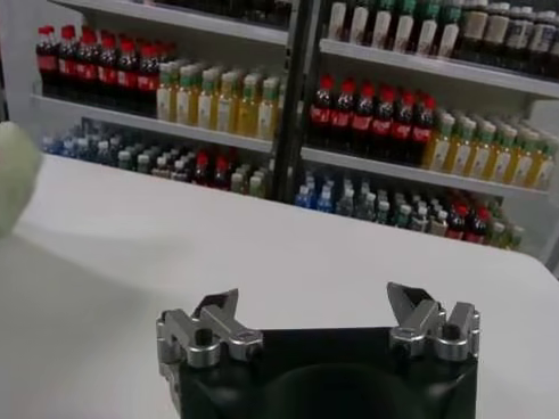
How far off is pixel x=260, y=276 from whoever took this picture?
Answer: 0.449 m, roughly.
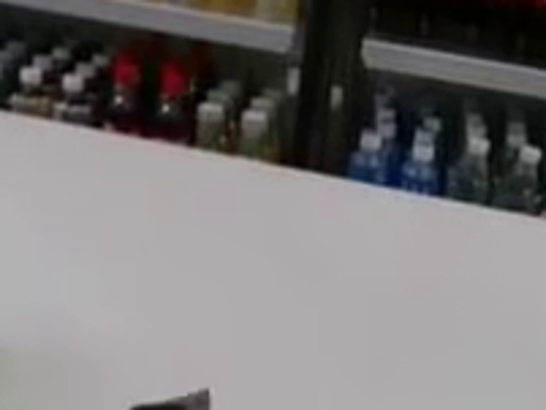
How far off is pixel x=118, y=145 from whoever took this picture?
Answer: 0.659 m, roughly.
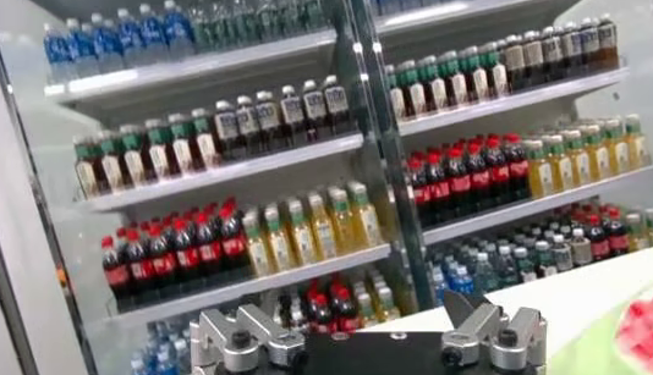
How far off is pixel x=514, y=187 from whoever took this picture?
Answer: 1.355 m, roughly.
